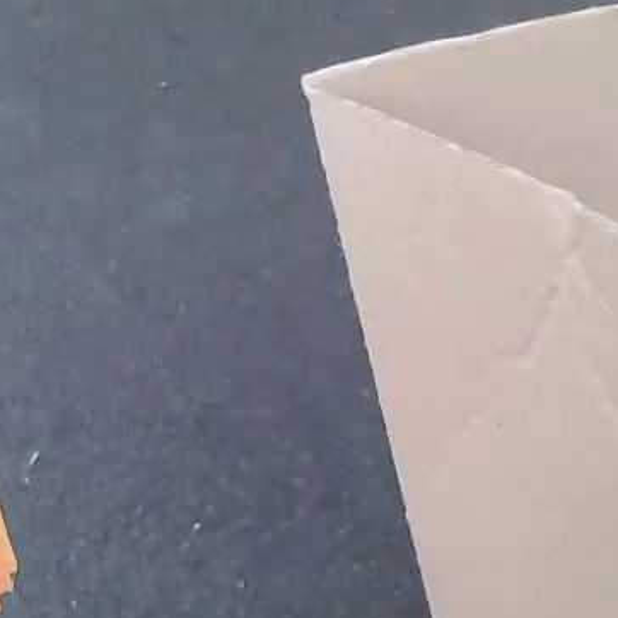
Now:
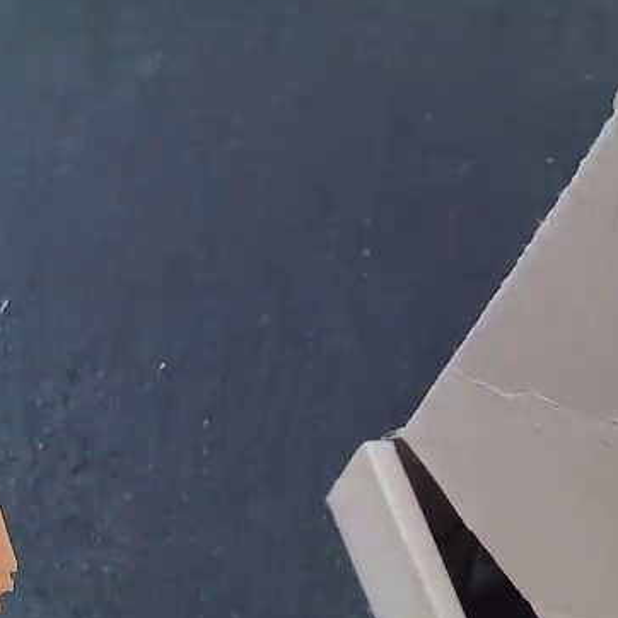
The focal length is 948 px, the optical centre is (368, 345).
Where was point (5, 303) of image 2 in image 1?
[36, 454]
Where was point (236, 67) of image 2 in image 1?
[271, 210]
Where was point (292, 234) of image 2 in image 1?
[328, 393]
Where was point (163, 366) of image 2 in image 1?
[196, 526]
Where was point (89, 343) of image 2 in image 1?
[122, 501]
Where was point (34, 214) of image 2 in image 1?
[64, 362]
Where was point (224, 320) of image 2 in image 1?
[259, 481]
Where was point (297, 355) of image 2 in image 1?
[333, 519]
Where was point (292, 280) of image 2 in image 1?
[328, 441]
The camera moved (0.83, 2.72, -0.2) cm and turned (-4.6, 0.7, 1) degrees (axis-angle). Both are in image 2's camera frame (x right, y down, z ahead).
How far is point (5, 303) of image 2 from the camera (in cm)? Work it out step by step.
In image 1: (36, 454)
Lens distortion: too large to triangulate
Depth by eye ≈ 28.4 cm
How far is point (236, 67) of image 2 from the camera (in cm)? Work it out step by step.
In image 1: (271, 210)
Lens distortion: too large to triangulate
Depth by eye ≈ 32.4 cm
